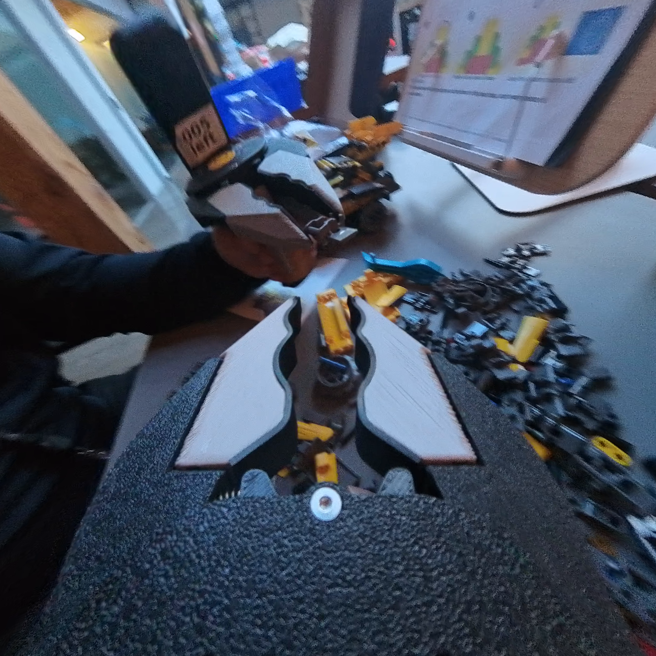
(1) What's the camera's distance to point 240,381? Tell me briefly.
Solution: Roughly 8.4 cm.
(2) Need depth of the tilted instruction sheet at pixel 497,81 from the camera. Tell me briefly.
Solution: Approximately 26.8 cm.
(3) Tell me how far into the scene point 337,48 sits, measured from the camera. Tell me briefly.
Solution: 58.6 cm, roughly.
(4) How far away does point 224,414 sit from the point where this was shot? Tell me briefly.
Solution: Maybe 7.3 cm.
